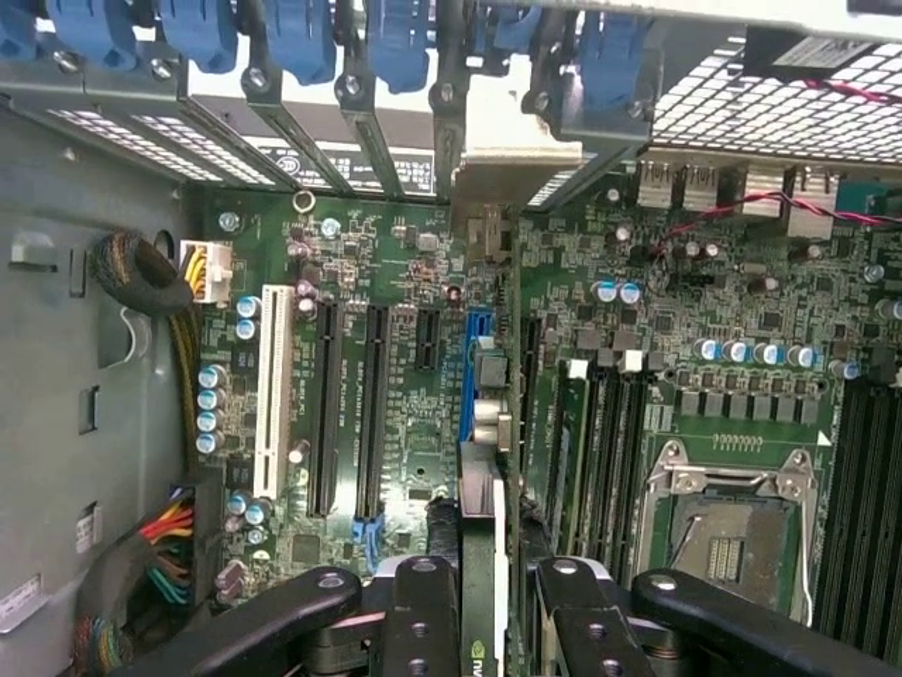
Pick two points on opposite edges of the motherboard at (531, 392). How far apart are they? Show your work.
Real size: about 26.8 cm
Opposite edges: (207, 381), (841, 403)
Size in pixels = sqrt((841 - 207)^2 + (403 - 381)^2) = 634 px
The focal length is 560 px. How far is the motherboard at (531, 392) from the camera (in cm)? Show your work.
Depth = focal length * real size / size in pixels = 560 * 26.8 / 634 = 23.7 cm
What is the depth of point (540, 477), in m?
0.235
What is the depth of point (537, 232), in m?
0.229
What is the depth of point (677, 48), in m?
0.118
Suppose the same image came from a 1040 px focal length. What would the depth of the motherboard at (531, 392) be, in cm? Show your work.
Depth = focal length * real size / size in pixels = 1040 * 26.8 / 634 = 44.0 cm
